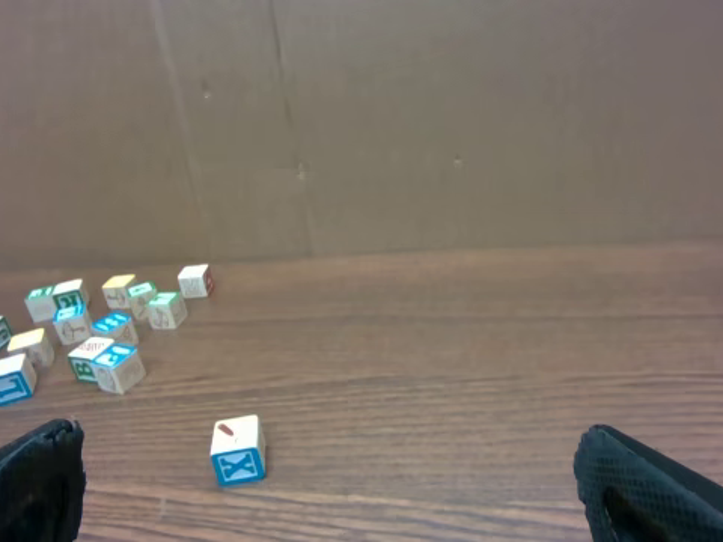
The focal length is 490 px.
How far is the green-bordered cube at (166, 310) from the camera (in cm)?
50.3
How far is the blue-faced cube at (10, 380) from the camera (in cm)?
44.5
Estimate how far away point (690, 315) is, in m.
0.43
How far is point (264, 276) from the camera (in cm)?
61.9
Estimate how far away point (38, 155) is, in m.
0.67
